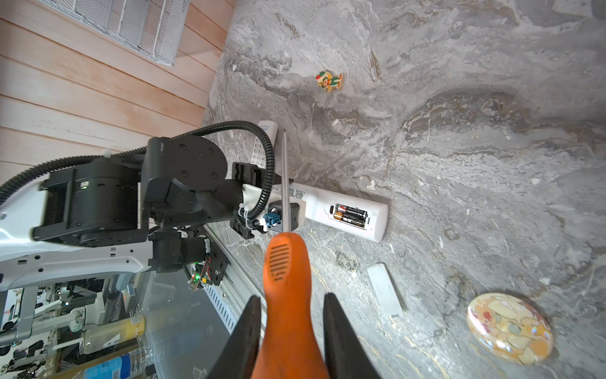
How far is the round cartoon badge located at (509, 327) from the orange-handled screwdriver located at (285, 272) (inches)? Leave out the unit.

10.0

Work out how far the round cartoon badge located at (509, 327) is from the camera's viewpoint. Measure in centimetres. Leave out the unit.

19.9

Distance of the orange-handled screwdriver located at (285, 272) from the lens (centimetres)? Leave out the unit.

8.7

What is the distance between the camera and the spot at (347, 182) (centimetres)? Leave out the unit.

32.8

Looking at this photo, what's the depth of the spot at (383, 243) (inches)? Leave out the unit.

11.2

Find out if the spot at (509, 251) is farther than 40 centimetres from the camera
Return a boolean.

false

